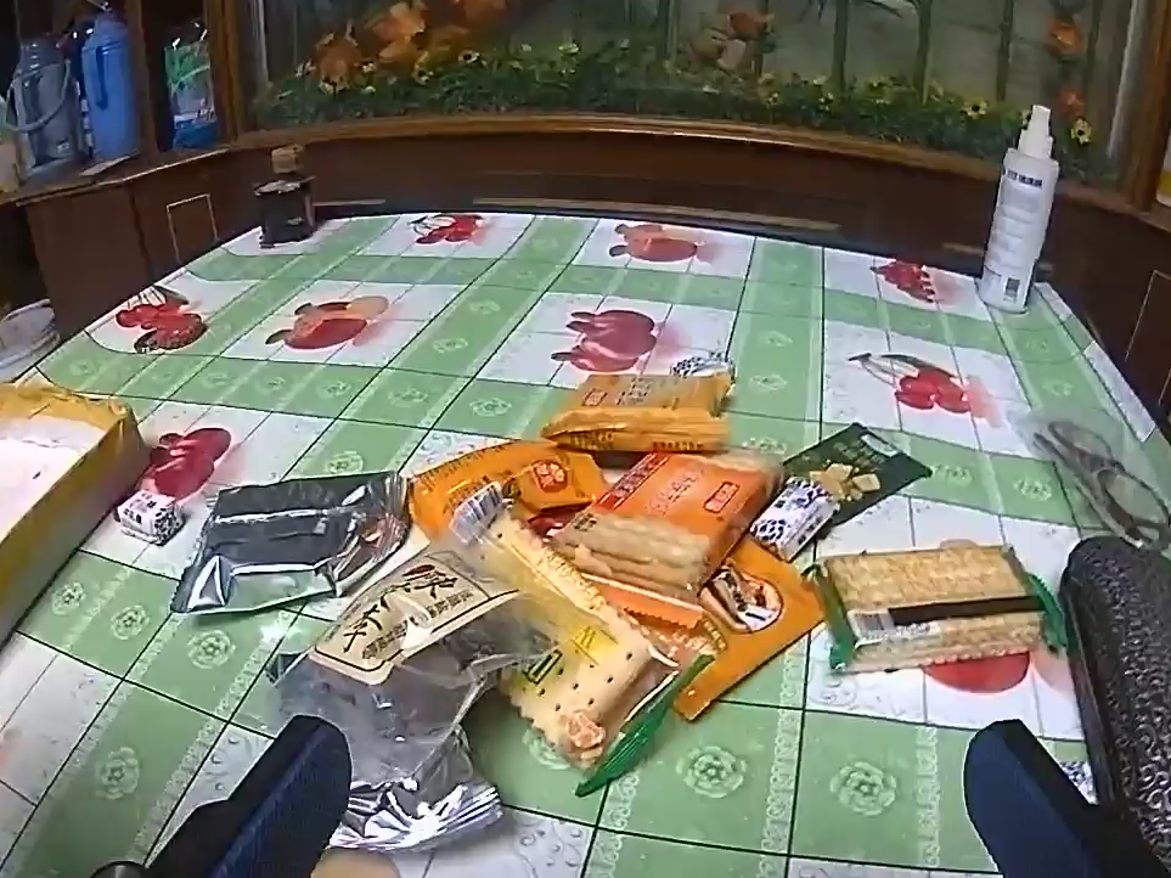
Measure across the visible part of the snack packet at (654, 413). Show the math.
True size ≈ 7.3 cm
Opposite edges: (554, 415), (720, 412)
Size in pixels = √((720 − 554)² + (415 − 412)²) = 166 px
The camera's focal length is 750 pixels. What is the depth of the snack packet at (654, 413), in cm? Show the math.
Depth = focal length × true size ÷ size in pixels = 750 × 7.3 ÷ 166 = 33.0 cm
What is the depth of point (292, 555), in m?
0.27
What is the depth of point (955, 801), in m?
0.22
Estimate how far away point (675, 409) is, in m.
0.33
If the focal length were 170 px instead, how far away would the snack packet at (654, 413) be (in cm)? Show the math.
Depth = focal length × true size ÷ size in pixels = 170 × 7.3 ÷ 166 = 7.5 cm
